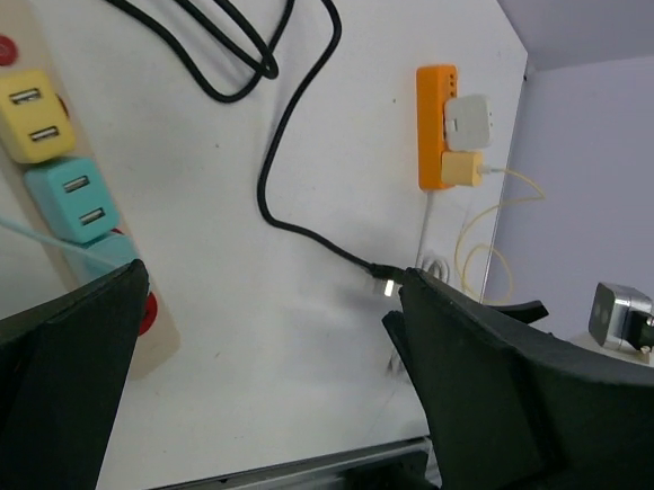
1. If the items were listed from top to bottom as they appear in the image, would the yellow adapter at x=20, y=101 come after the teal adapter at x=69, y=190?
No
2. Starting a slow downward pan at the top of the picture, which would a viewer see before the other: the yellow adapter at x=20, y=101 or the teal adapter at x=69, y=190?
The yellow adapter
